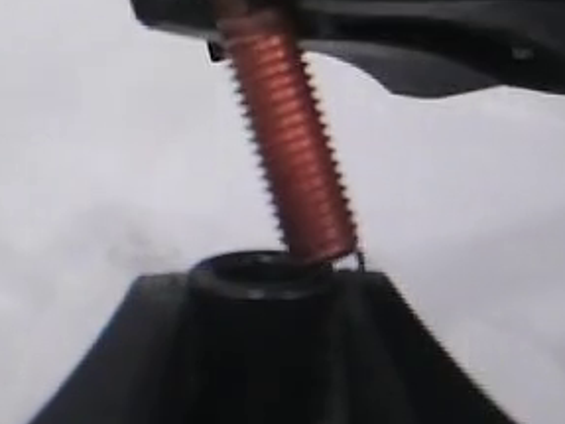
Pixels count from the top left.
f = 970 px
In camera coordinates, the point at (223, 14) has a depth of 14.2 centimeters.
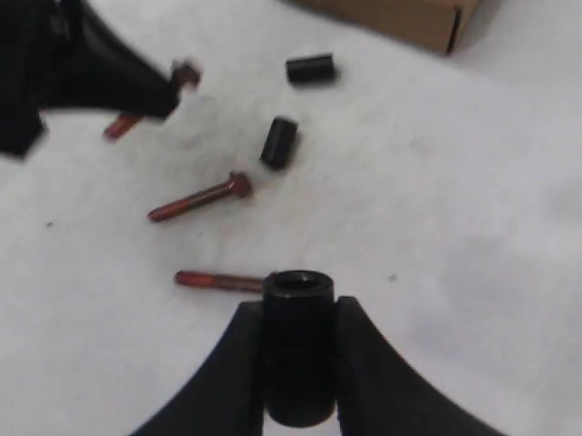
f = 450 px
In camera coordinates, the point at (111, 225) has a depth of 28.4 centimeters.
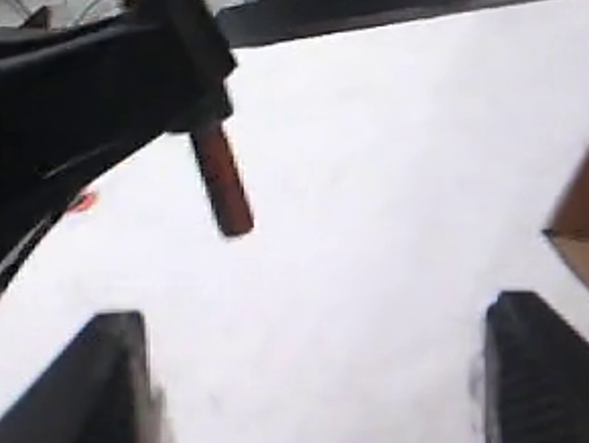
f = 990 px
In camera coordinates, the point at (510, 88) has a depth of 54.4 centimeters.
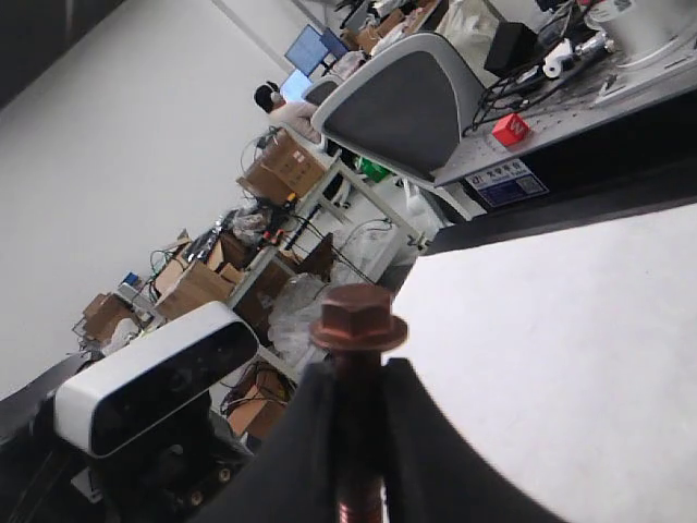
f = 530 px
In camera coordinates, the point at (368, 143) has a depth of 152.1 centimeters.
